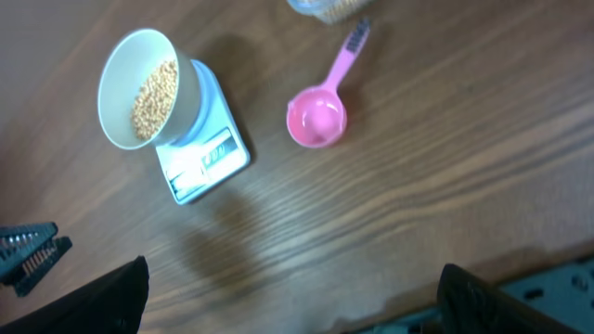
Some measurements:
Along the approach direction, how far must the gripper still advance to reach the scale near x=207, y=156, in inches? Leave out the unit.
13.6
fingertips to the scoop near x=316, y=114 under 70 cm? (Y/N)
Y
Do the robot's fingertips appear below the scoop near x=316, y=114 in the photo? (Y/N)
Y
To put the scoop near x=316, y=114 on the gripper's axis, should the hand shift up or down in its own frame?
down
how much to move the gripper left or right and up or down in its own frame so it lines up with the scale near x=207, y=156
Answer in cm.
left: 13.3, down: 10.3
